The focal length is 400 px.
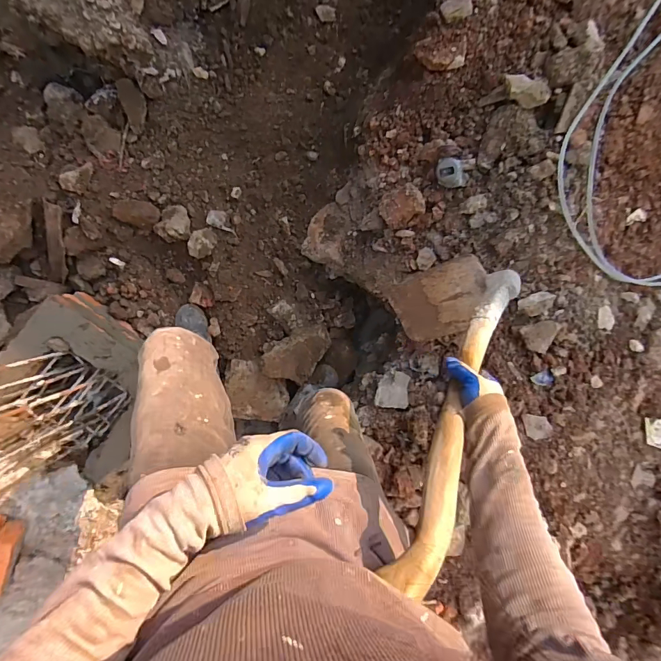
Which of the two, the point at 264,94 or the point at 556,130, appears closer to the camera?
the point at 556,130

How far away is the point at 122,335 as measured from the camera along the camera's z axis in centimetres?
113.1

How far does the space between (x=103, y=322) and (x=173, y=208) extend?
36.1cm

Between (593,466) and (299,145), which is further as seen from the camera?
(299,145)

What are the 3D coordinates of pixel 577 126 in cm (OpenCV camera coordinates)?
(50.5, -41.7, 82.5)

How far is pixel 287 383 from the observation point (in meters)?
1.279

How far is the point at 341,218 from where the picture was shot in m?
1.085

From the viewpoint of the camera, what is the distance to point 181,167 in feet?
3.613

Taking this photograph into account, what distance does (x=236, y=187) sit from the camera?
114.3cm

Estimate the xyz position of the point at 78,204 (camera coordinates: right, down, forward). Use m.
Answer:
(-0.664, -0.333, 1.067)

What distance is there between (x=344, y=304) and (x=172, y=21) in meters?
0.829

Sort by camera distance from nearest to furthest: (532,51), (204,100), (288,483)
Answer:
(288,483), (532,51), (204,100)

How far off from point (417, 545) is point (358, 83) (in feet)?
3.720

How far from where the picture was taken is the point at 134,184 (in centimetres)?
108.0

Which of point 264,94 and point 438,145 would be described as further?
point 264,94

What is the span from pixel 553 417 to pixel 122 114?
4.154 feet

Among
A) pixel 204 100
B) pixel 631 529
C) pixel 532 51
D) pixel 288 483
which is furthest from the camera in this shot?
pixel 204 100

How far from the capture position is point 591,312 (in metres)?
0.909

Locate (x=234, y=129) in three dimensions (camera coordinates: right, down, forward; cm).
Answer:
(-26.3, -54.9, 110.1)

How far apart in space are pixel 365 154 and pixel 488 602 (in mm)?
911

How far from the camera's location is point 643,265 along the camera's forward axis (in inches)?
36.66

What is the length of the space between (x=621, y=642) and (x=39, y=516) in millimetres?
1559

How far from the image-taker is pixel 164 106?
1025 millimetres
